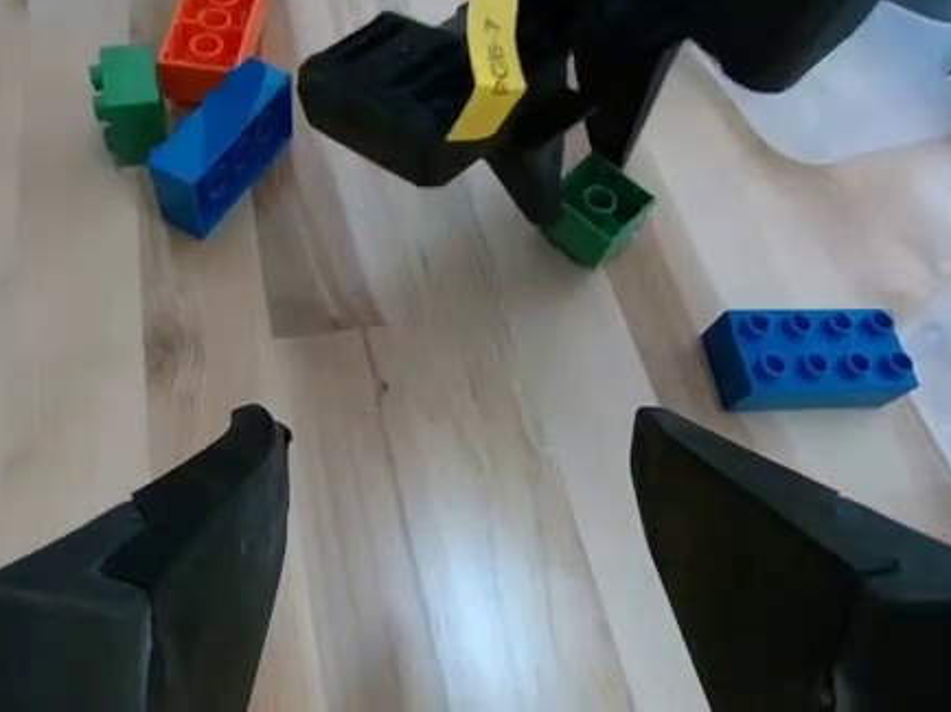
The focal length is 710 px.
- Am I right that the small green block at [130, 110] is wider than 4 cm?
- no
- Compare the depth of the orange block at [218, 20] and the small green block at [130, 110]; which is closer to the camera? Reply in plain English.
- The nearer one is the small green block.
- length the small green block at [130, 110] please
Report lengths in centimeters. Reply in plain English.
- 4.4 cm, roughly.
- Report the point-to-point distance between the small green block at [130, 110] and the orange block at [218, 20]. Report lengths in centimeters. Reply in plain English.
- About 6.8 cm.
